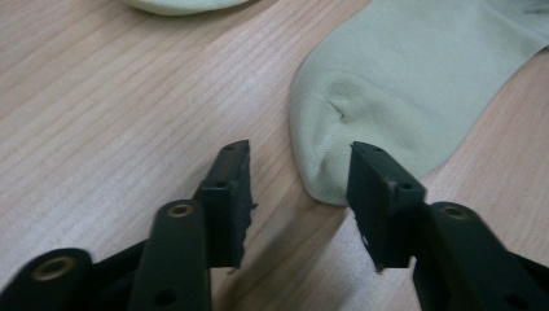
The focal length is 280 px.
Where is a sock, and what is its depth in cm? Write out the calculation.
Location: (399, 80)
Endpoints: (351, 19), (465, 134)
Apparent size = √((465 - 351)² + (134 - 19)²) = 162 px
Physical size ≈ 7.8 cm
Distance from the camera = focal length · physical size / apparent size = 280 · 7.8 / 162 = 13.5 cm
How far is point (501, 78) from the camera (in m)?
0.139
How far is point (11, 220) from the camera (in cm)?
9.8
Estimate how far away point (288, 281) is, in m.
0.101
